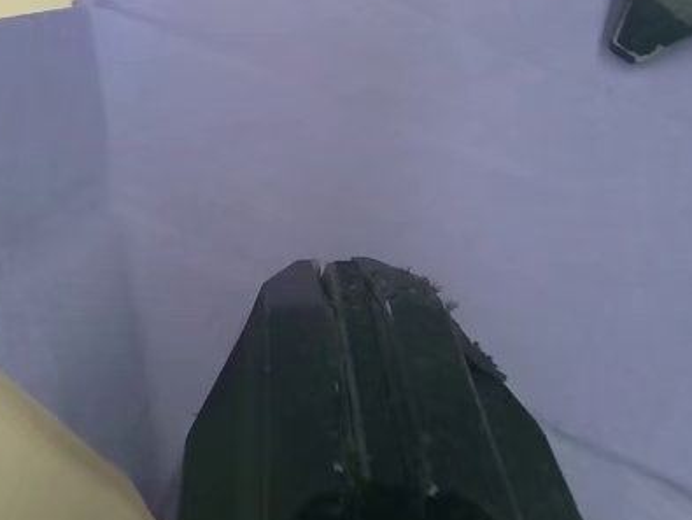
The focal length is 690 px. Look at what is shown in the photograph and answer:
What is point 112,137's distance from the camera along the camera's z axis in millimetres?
104

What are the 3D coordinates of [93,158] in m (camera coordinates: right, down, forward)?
(-0.038, -0.015, 0.100)

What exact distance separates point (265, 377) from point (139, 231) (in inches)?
1.70

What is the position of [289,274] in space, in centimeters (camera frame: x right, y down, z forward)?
(-0.7, 0.2, 8.4)

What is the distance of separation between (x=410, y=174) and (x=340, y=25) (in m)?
0.031

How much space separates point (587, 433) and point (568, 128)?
0.048 m

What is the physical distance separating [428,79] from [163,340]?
61 millimetres

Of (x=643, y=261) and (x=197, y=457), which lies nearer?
(x=197, y=457)

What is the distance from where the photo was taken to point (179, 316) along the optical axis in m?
0.094

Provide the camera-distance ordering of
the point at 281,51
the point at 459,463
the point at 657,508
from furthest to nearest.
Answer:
the point at 281,51 → the point at 657,508 → the point at 459,463

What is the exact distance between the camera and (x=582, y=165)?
0.109m

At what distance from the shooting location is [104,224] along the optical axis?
0.316 feet

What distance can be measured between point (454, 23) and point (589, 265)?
0.156 ft

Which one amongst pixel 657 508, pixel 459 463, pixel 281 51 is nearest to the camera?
pixel 459 463

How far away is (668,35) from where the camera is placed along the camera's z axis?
0.370 feet

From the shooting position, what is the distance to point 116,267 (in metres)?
0.094

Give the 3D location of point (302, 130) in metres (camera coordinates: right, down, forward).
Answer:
(-0.007, -0.021, 0.111)

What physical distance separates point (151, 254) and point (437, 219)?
43mm

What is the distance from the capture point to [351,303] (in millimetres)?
74

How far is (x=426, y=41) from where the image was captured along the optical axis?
0.118 metres

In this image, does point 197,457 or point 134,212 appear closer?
point 197,457

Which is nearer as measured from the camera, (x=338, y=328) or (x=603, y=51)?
(x=338, y=328)

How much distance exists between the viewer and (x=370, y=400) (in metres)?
0.062
